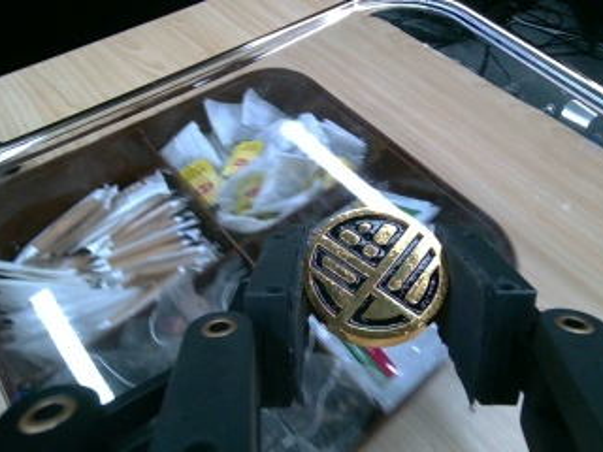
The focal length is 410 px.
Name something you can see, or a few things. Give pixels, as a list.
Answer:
- clear lid (521, 85)

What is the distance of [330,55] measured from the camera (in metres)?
0.44

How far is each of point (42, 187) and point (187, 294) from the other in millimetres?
134

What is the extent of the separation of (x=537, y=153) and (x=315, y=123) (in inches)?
8.36

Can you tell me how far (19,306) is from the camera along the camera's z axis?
231mm

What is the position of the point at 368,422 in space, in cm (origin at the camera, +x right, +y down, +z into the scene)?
(3.2, 9.3, 19.0)

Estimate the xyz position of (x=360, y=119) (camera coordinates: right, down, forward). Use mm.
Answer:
(44, -78, 296)

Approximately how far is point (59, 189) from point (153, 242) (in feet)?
0.28

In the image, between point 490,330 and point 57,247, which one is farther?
point 57,247

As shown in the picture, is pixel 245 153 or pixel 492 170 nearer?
pixel 245 153

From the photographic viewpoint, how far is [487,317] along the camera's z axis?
0.07 m

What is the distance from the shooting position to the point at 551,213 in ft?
1.05

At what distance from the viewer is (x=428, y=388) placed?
0.25 m

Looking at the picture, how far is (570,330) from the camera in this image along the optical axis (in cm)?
6.3

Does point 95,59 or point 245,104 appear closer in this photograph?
point 245,104

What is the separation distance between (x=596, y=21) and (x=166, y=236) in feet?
6.45

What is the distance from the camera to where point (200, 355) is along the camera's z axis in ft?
0.21

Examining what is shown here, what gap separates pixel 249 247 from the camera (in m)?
0.25
